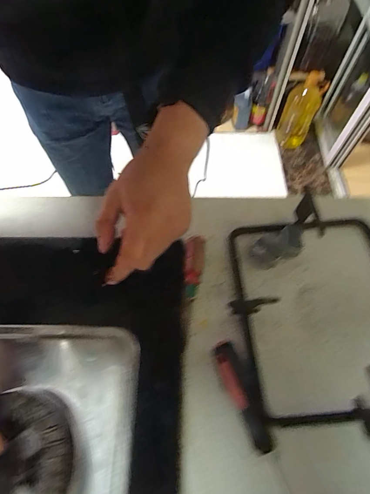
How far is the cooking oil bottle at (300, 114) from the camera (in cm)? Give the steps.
Edges: (319, 71), (283, 149)
True size ≈ 44.3 cm
Size in the image = √((319 - 283)² + (149 - 71)²) = 86 px
Focal length ≈ 270 px
Depth = focal length · true size / size in the image = 270 · 44.3 / 86 = 139.1 cm
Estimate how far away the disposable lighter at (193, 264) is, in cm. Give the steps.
Edges: (194, 236), (192, 300)
True size ≈ 8.2 cm
Size in the image = √((194 - 192)² + (300 - 236)²) = 64 px
Depth = focal length · true size / size in the image = 270 · 8.2 / 64 = 34.6 cm
